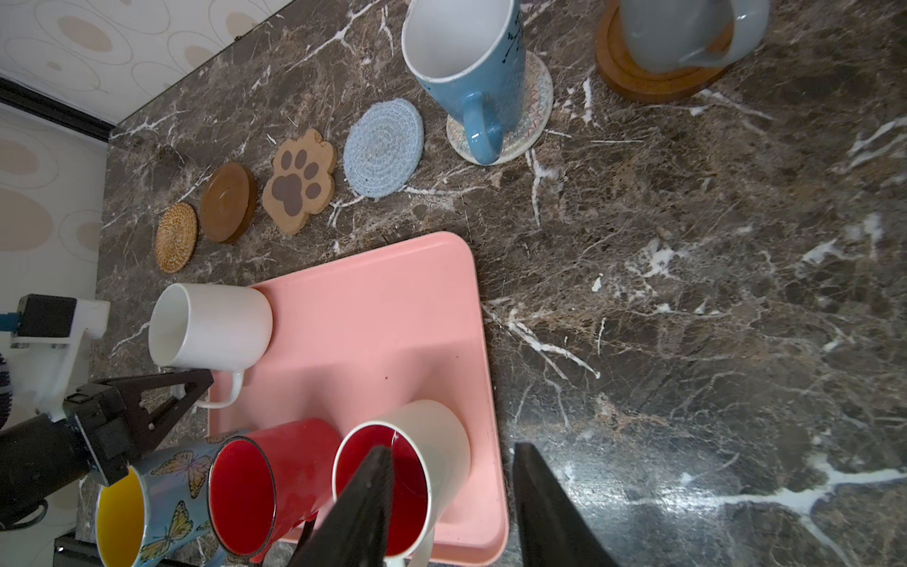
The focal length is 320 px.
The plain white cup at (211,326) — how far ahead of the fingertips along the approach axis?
Close to 213 mm.
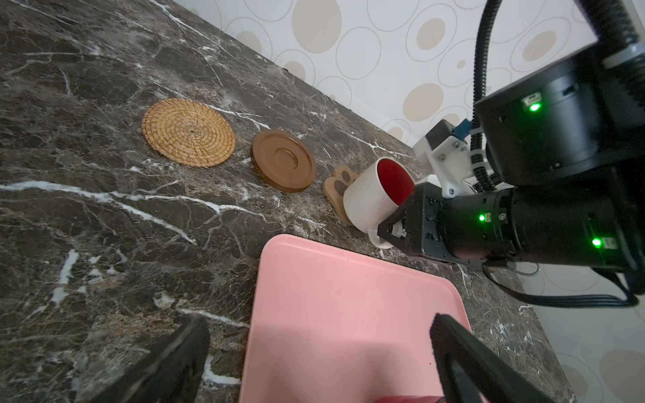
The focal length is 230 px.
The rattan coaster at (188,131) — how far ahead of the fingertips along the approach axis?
Close to 242 mm.
